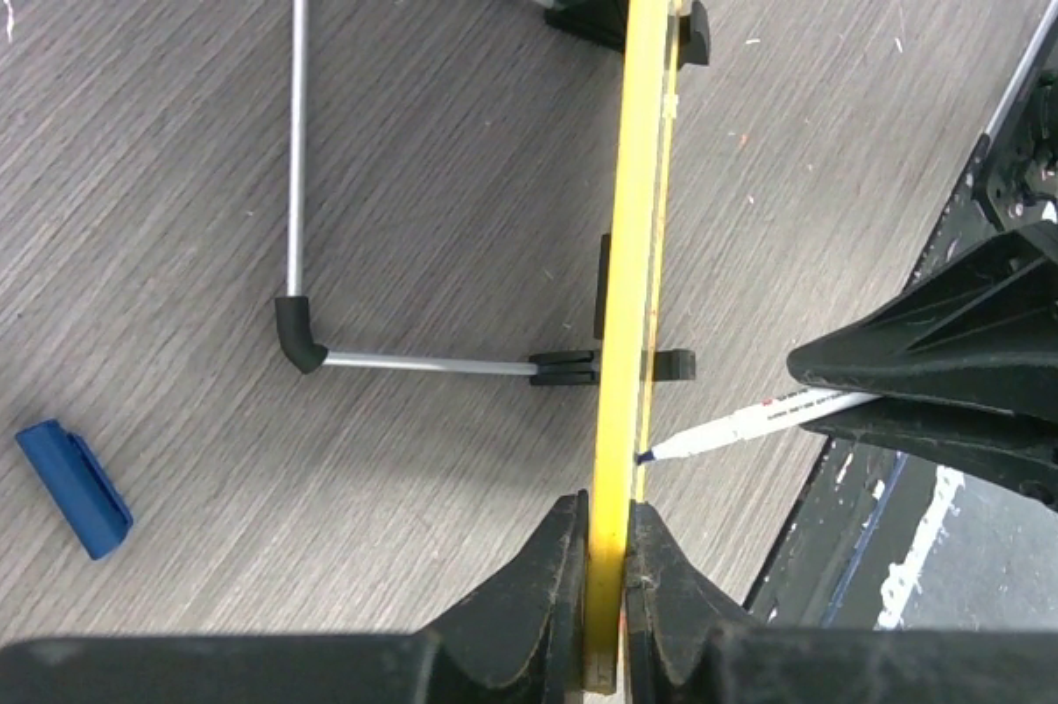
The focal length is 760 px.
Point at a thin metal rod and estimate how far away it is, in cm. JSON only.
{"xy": [347, 359], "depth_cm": 26.2}
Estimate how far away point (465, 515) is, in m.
0.301
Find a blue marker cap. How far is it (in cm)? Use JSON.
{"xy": [58, 454], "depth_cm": 21.5}
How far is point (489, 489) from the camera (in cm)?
30.7
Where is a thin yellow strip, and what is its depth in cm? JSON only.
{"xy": [652, 39], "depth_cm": 11.4}
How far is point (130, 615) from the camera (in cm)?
23.6
